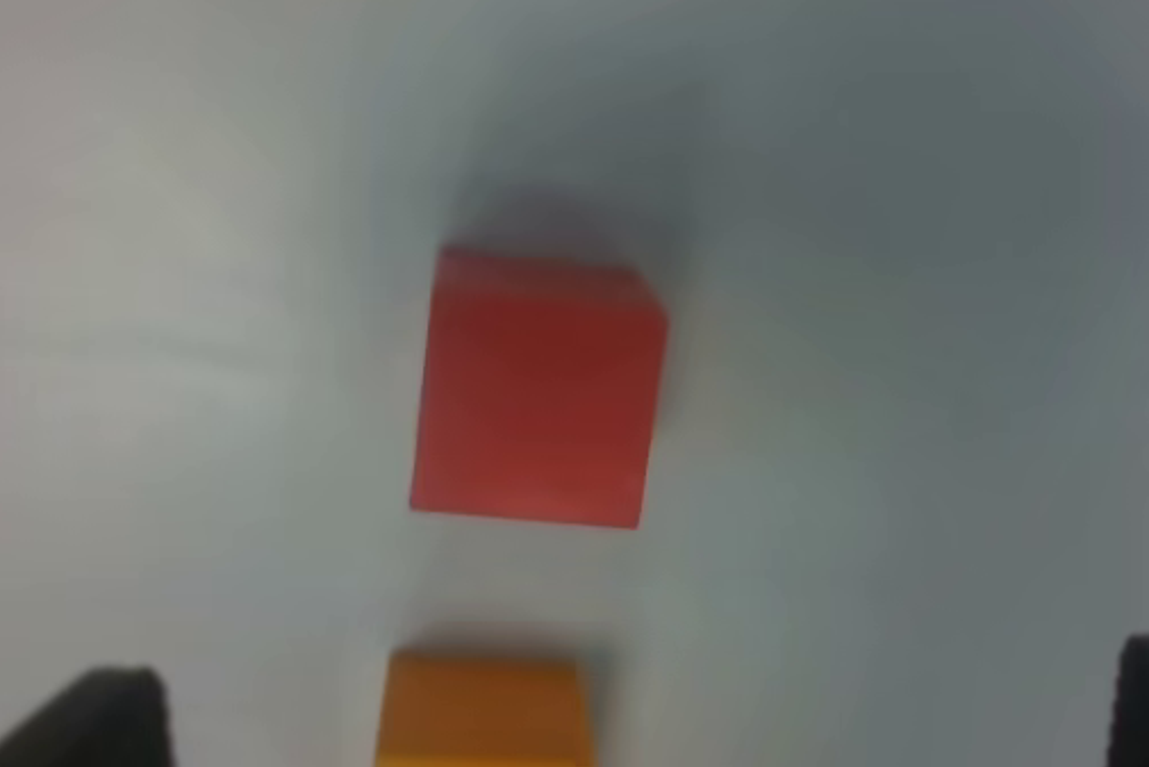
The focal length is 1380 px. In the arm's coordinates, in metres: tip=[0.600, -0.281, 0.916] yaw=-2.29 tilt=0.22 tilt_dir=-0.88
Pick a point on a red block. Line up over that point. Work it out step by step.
Red block: pixel (538, 385)
Spot straight below the gripper: (546, 416)
Gap right in the image ≈ -0.002 m
Gap up in the image ≈ 0.005 m
Image right, in the arm's axes = (cos(yaw), sin(yaw)) = (cos(-2.29), sin(-2.29)) = (-0.659, -0.752)
Image up, in the arm's axes = (-sin(yaw), cos(yaw)) = (0.752, -0.659)
Move = gap right × image right + gap up × image up = -0.002 × (-0.659, -0.752) + 0.005 × (0.752, -0.659) = (0.005, -0.002) m
Target = tip + move = (0.600, -0.281) + (0.005, -0.002) = (0.605, -0.283) m
Distance to move = √(0.005² + (-0.002)²) = 0.005 m
Already lined up (within 0.02 m)? 0.005 < 0.02, so yes
